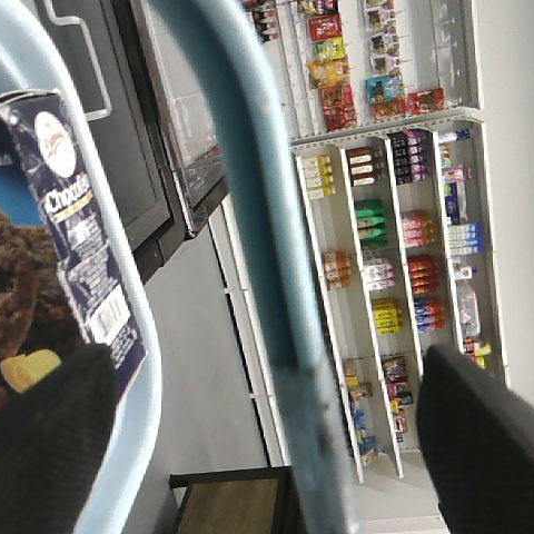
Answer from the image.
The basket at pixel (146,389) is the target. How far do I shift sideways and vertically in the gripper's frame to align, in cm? Move the gripper 6.2 centimeters left and 9.8 centimeters down.
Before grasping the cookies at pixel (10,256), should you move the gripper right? no
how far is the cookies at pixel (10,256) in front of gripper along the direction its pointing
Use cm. 9.3 centimeters.
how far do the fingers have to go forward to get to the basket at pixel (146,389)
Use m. Looks like 0.130 meters.
